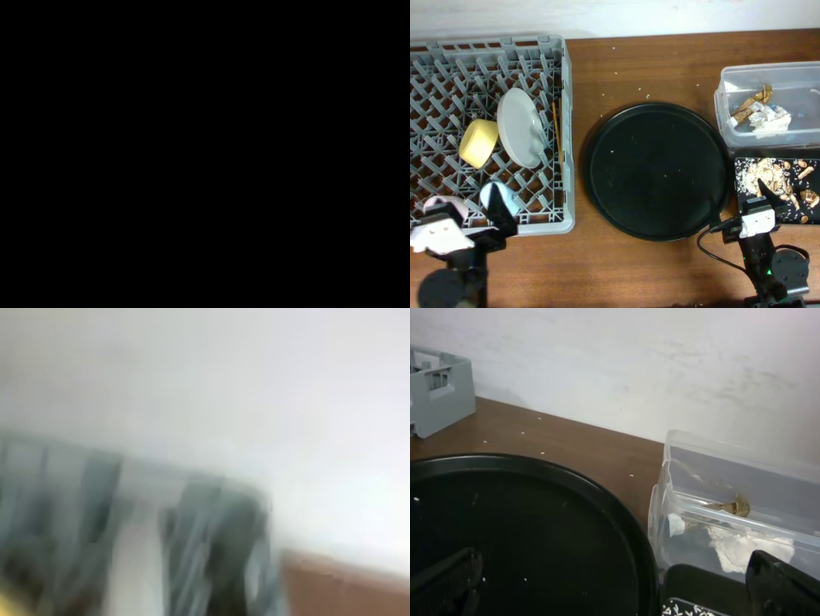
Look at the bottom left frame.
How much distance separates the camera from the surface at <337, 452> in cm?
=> 68.4 cm.
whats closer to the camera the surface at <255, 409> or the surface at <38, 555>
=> The surface at <38, 555>.
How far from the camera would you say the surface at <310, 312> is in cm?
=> 61.9 cm.
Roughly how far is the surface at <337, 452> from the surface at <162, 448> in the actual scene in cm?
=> 17.6 cm.
